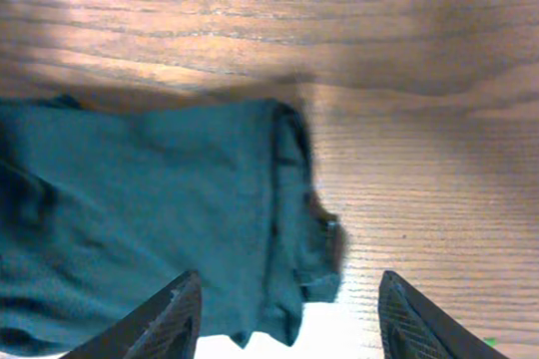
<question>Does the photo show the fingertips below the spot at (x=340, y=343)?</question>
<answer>no</answer>
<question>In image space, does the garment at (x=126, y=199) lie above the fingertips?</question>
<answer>yes</answer>
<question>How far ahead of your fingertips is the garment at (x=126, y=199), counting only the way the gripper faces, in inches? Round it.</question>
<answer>approximately 5 in</answer>
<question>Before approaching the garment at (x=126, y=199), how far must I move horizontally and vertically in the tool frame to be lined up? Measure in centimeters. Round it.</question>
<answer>left 11 cm, then down 3 cm</answer>
